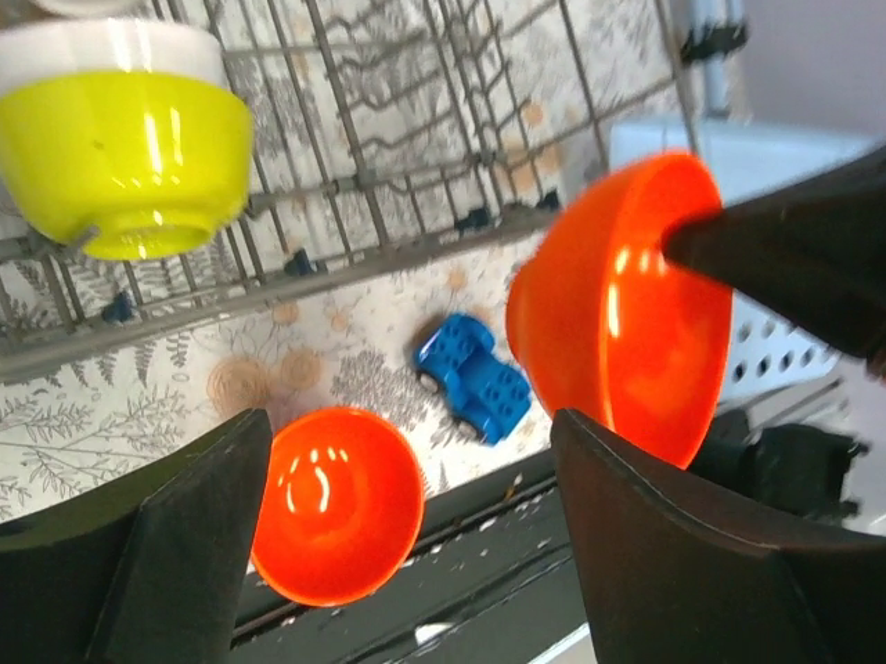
Operator: Should a helper move the white bowl located at <26, 54> left or right, as seen here, to put it in line with the gripper?
Robot: Right
Operator: To put the orange bowl located at <341, 515> where the yellow-green bowl located at <121, 145> is, should it go right or left in the photo?
Robot: Left
Operator: When the yellow-green bowl located at <121, 145> is the comparison point, does the orange bowl located at <341, 515> sit farther from the camera or closer to it?
Robot: Farther
Operator: Is the orange bowl located at <341, 515> positioned nearer to the camera than the white bowl located at <26, 54>, or farther away from it? Answer with closer or farther.
Robot: Farther
Operator: vertically in the picture, does the orange bowl located at <341, 515> go down or up to reach the yellow-green bowl located at <121, 145>?
Robot: Up
